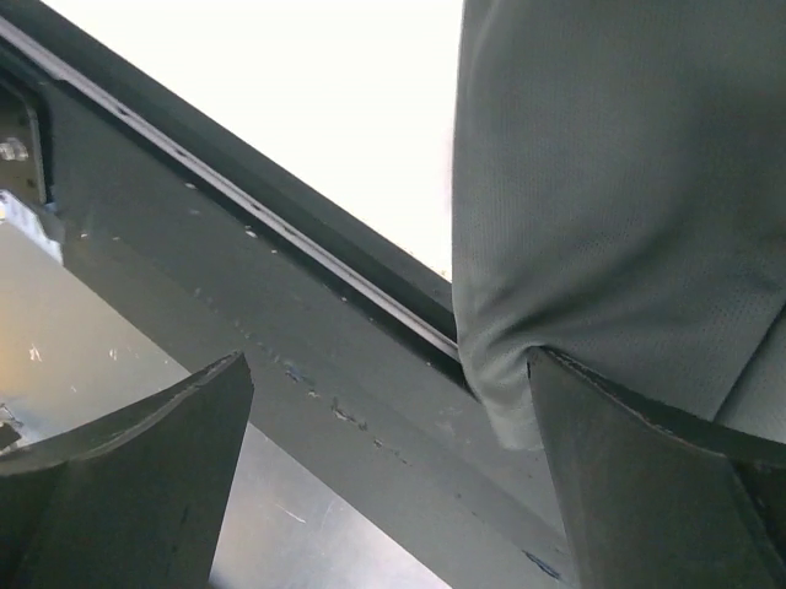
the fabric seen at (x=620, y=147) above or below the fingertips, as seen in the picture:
above
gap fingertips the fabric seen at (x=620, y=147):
3 in
